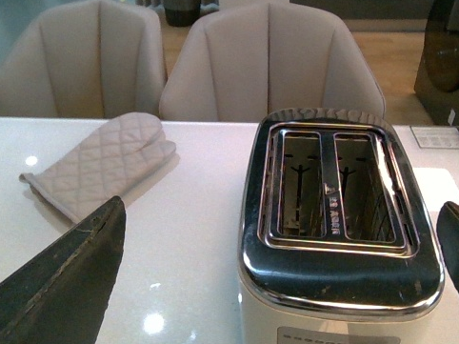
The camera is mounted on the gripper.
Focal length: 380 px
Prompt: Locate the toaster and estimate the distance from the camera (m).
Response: x=340, y=256, 0.270 m

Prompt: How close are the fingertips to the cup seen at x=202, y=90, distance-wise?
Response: no cup in view

